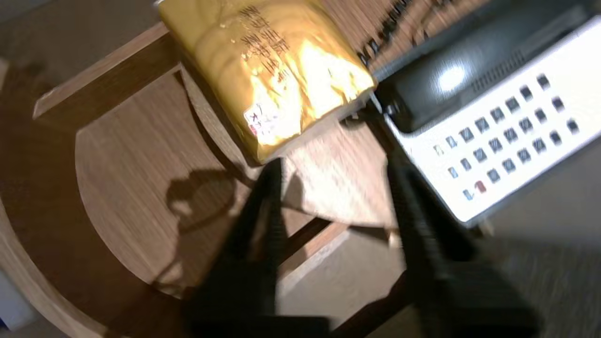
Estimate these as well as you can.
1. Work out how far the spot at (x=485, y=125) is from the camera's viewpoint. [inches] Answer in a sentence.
Measured from the camera, the spot at (x=485, y=125) is 9.1 in away.
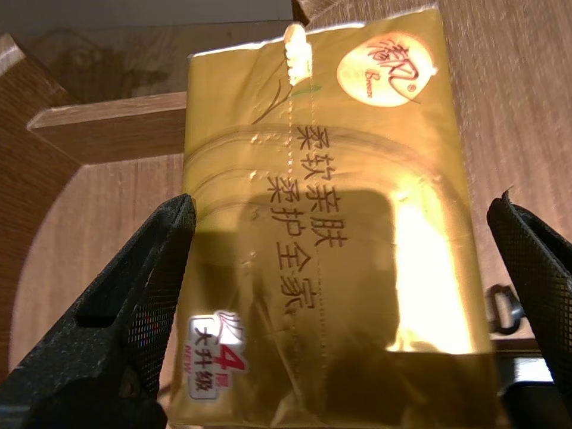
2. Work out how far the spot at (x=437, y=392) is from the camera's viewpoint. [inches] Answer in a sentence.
Measured from the camera, the spot at (x=437, y=392) is 3.7 in away.
